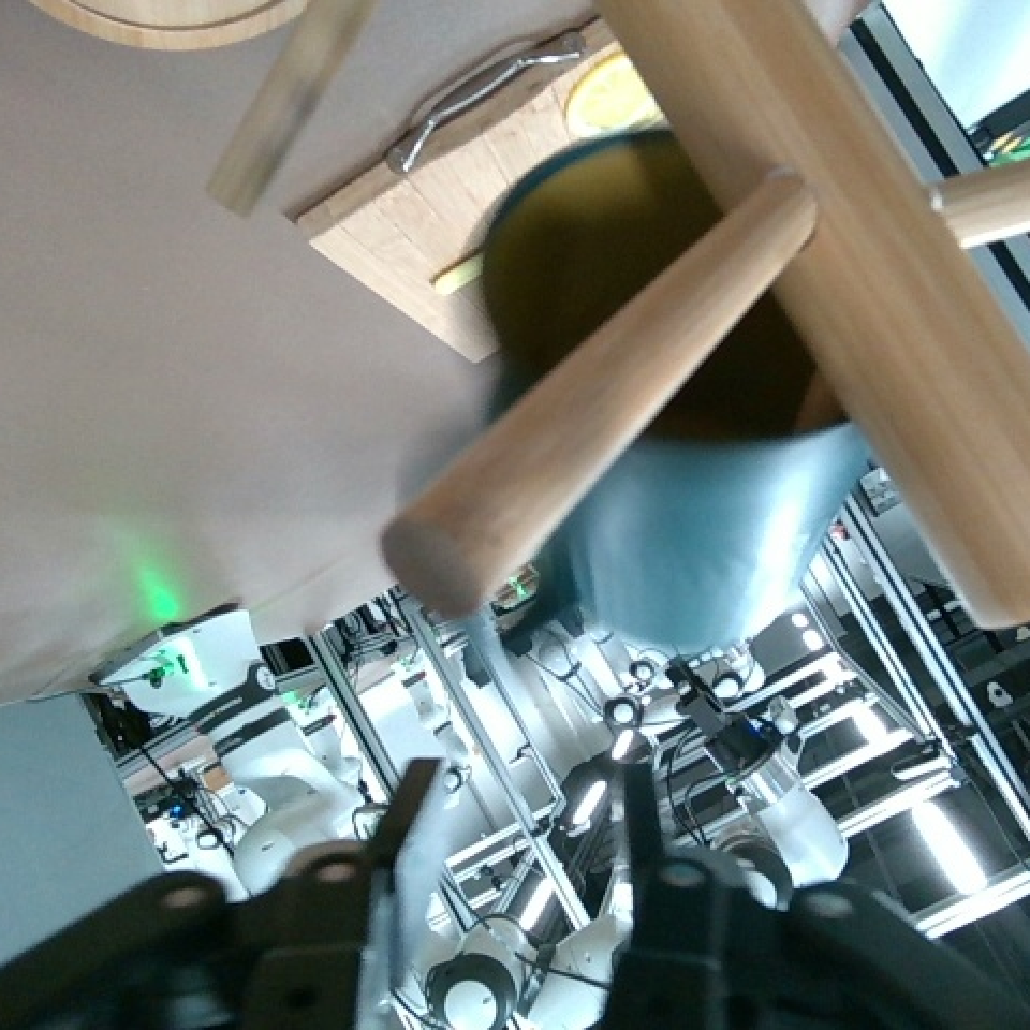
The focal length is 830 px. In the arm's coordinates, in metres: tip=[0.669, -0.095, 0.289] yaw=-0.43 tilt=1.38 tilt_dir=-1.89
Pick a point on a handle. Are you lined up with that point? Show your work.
Handle: pixel (488, 513)
Going straight down, the gripper lands: above the picture
Gap right in the picture ≈ 0.028 m
Gap up in the picture ≈ 0.101 m (measured parallel to the ground, though from here the point appears below the landing spot)
Picture right, in the arm's axes = (cos(yaw), sin(yaw)) = (cos(-0.43), sin(-0.43)) = (0.909, -0.417)
Picture up, in the arm's axes = (-sin(yaw), cos(yaw)) = (0.417, 0.909)
Move = gap right × picture right + gap up × picture up = 0.028 × (0.909, -0.417) + 0.101 × (0.417, 0.909) = (0.068, 0.080) m
Target = tip + move = (0.669, -0.095) + (0.068, 0.080) = (0.737, -0.015) m
Length of the move = √(0.068² + 0.080²) = 0.105 m
Lined up (within 0.02 m)? 0.105 ≥ 0.02, so no
